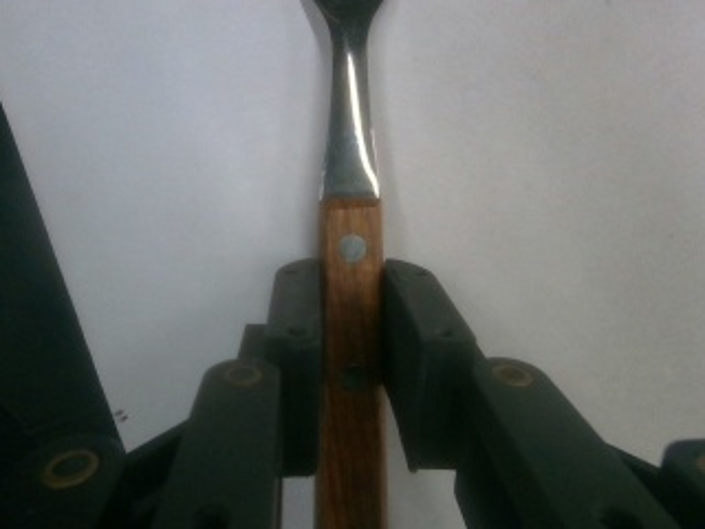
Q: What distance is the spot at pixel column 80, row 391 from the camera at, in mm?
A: I'd estimate 108 millimetres.
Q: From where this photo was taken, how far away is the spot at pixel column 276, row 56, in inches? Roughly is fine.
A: I'd estimate 4 inches.
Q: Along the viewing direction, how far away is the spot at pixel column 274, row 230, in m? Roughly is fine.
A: That's 0.11 metres.
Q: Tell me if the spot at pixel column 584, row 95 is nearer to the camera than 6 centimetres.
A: no
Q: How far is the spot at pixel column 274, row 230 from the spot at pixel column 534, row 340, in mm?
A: Roughly 66 millimetres.
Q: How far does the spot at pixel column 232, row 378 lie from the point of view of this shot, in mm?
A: Looks like 65 millimetres.
